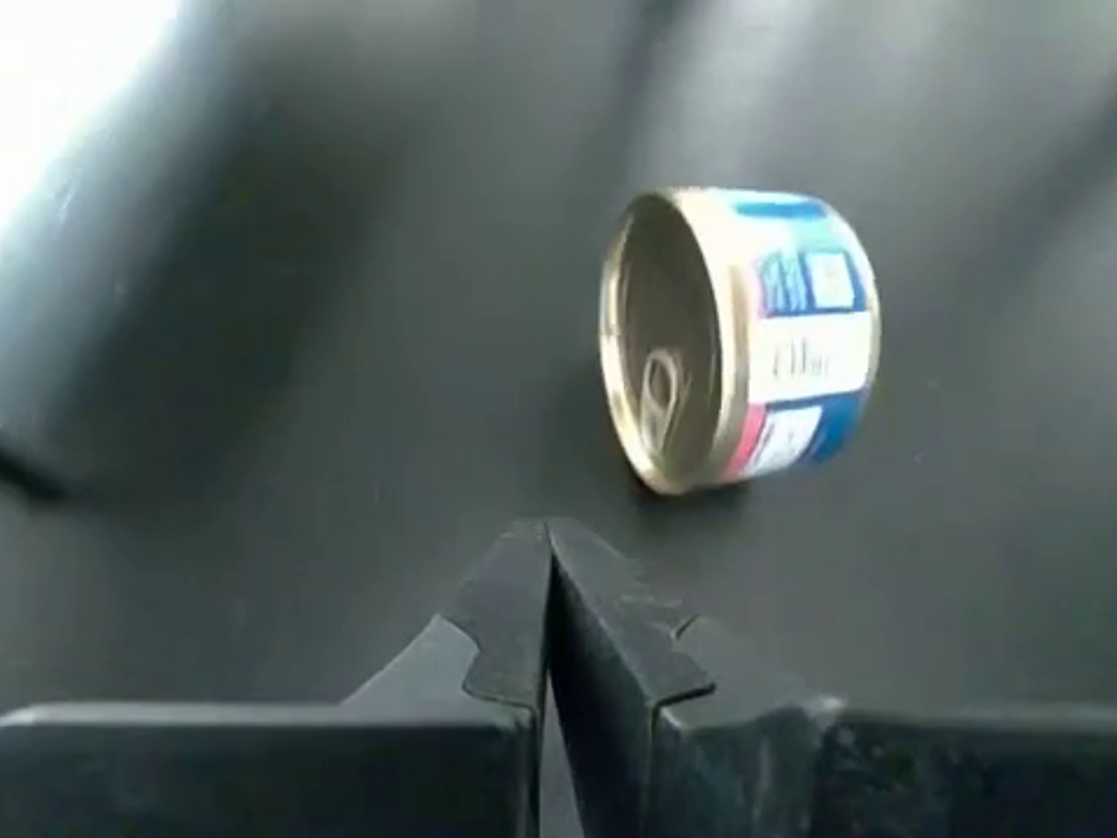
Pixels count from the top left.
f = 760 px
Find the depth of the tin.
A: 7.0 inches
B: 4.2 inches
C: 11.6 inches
A

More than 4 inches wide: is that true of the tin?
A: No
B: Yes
A

